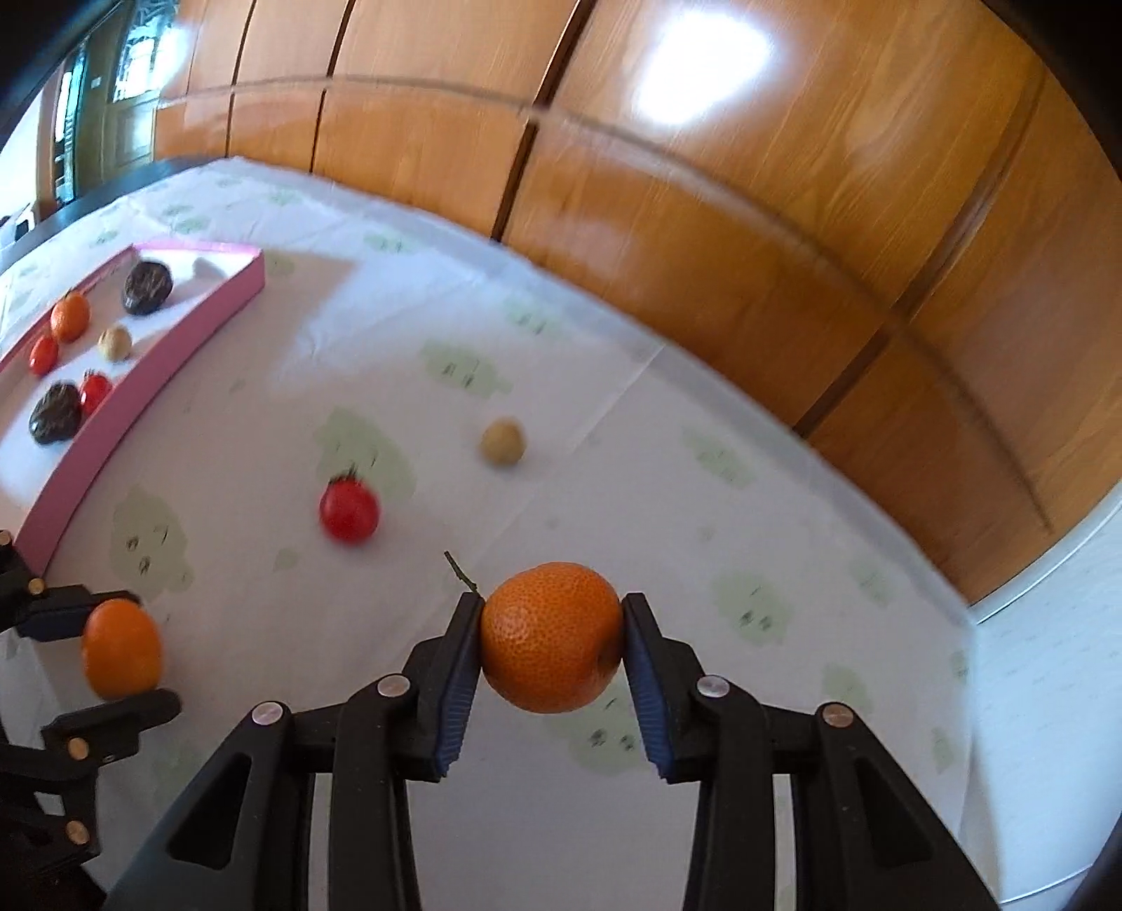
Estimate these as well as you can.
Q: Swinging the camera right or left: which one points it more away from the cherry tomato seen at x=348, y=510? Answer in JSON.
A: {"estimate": "right"}
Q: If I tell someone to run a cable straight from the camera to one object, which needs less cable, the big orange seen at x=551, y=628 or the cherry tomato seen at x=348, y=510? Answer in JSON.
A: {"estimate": "the big orange"}
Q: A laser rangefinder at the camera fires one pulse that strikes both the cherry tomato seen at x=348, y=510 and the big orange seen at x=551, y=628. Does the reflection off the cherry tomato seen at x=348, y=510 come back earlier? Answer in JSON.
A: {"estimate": "no"}
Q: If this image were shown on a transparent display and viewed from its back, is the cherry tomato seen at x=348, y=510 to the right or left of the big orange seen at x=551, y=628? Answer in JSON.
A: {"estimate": "right"}
